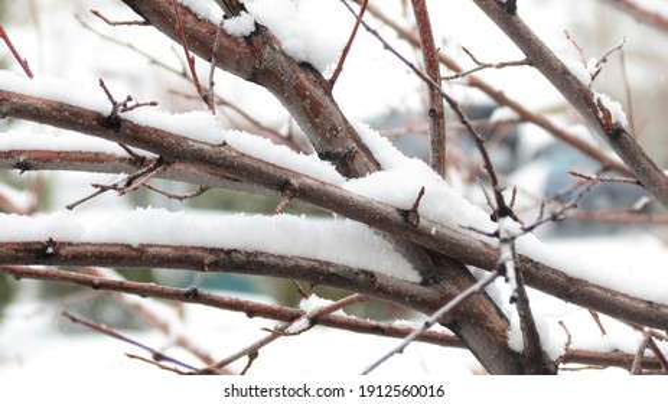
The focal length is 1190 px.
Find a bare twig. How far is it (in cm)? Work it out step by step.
Location: (286, 332)
Endpoints: (205, 372), (362, 295)
Apparent size = √((362 − 205)² + (372 − 295)²) = 175 px
True size ≈ 16.0 cm
Distance from the camera = focal length × true size ÷ apparent size = 1190 × 16.0 ÷ 175 = 108.8 cm
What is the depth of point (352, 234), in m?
1.049
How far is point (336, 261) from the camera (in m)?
0.999
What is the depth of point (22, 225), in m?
0.954
